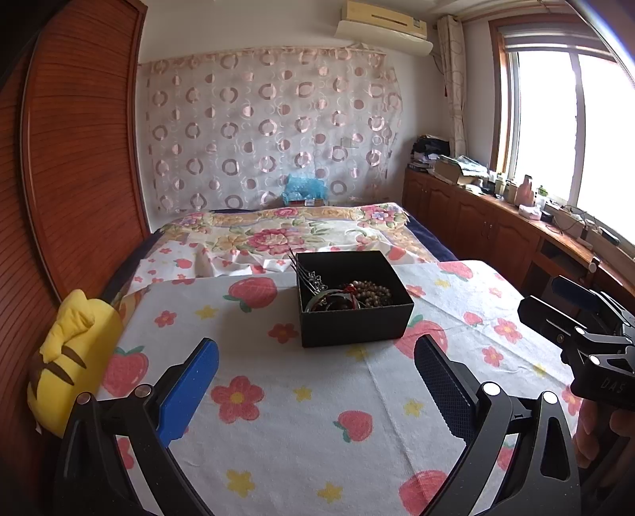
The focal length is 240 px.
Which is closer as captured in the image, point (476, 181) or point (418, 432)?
point (418, 432)

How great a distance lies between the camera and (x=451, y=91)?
147.9cm

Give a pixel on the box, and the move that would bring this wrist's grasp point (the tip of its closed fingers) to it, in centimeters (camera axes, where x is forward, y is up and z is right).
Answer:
[354,322], offset (13.0, -2.3, 4.1)

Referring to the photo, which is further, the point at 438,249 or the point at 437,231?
the point at 437,231

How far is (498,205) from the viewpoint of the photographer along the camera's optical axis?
116.0 centimetres

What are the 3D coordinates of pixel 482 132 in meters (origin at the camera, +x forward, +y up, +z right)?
(1.486, 1.177, 1.415)

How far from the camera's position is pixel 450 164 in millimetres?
1538

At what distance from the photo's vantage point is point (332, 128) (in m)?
1.86

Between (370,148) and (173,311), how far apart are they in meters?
2.12

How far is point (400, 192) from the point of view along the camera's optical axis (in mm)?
2263

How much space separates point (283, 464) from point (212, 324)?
203 mm

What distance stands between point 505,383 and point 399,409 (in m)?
0.15

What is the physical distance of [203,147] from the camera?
67.90 inches

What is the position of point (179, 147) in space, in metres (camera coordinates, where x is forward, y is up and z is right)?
(1.666, 1.054, -1.188)

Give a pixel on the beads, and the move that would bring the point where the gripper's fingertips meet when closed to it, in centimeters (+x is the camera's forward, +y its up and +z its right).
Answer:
(373, 293), offset (19.1, 0.3, 7.6)

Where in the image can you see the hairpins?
(304, 270)

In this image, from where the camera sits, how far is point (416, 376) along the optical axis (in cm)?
23.9

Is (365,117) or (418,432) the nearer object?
(418,432)

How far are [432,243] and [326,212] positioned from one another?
640 millimetres

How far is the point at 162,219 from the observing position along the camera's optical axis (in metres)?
1.95
